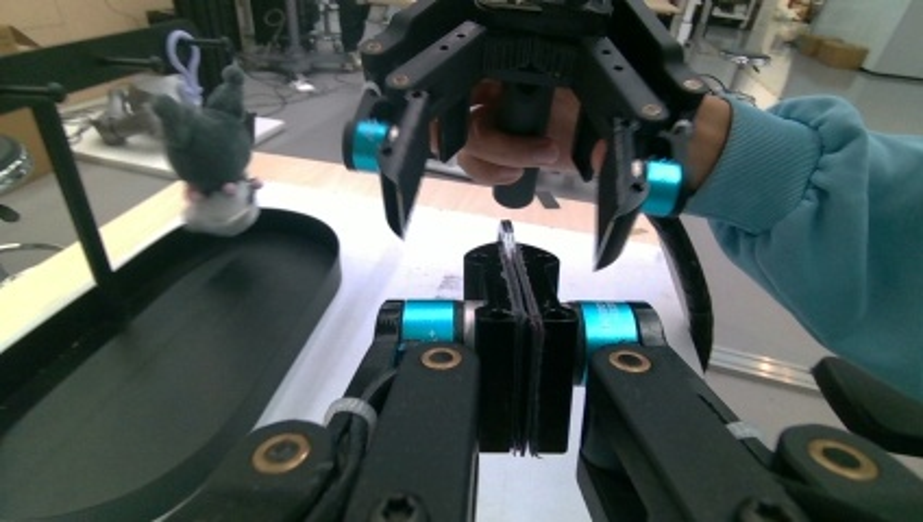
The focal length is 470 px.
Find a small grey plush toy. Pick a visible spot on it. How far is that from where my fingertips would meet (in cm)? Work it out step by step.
Where the fingertips would meet: at (502, 291), depth ≈ 11.4 cm
Small grey plush toy: at (203, 131), depth ≈ 35.4 cm
Ahead = object depth − fingertip depth = 35.4 − 11.4 = 24.0 cm
Right of the fingertips ≈ -20.4 cm
Down from the fingertips ≈ -10.5 cm
Distance = √(ahead² + right² + down²) = √(24.0² + (-20.4)² + (-10.5)²) = 33.2 cm
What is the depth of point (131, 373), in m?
0.316
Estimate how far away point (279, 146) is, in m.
2.262
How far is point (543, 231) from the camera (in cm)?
52.6
